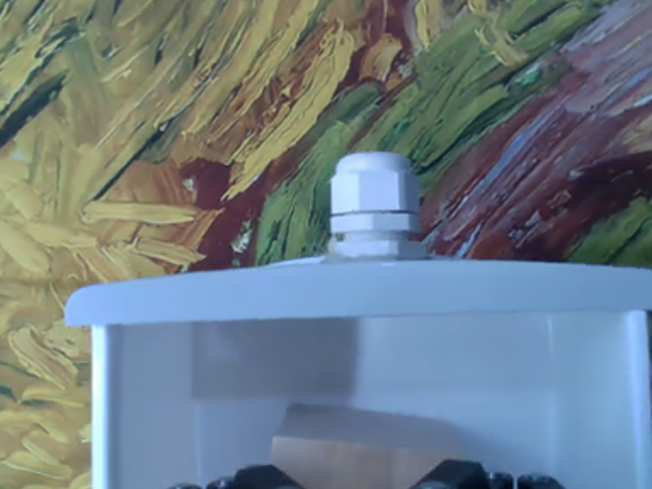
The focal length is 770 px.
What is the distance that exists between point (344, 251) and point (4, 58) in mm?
267

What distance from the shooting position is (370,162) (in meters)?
0.23

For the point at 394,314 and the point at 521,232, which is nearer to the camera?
the point at 394,314

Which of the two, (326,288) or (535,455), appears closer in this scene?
(326,288)

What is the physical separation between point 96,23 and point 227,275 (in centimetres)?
25.3

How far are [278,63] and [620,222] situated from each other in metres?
0.20

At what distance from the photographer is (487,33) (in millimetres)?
400

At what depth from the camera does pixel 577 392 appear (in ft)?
0.79

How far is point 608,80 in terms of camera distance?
395mm

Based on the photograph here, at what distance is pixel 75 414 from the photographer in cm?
40.5

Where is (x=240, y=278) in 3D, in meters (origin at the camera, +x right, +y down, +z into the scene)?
(-0.023, 0.009, 0.210)

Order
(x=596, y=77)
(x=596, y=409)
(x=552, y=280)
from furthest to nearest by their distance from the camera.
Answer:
(x=596, y=77), (x=596, y=409), (x=552, y=280)

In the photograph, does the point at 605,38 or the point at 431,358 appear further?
the point at 605,38

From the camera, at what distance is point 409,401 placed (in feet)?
0.87

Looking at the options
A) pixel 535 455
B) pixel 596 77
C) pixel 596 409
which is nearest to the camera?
pixel 596 409

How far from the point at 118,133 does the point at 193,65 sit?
0.172ft

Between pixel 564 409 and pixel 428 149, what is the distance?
0.18m

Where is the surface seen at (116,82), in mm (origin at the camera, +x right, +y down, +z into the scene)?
(-108, -84, 410)

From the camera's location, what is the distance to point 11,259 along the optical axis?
41.0 cm

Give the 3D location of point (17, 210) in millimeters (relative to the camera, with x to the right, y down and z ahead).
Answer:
(-159, -17, 411)

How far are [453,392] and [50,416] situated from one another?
0.24 m

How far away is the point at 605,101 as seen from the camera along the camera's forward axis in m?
0.40

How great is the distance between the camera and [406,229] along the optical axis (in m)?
0.23
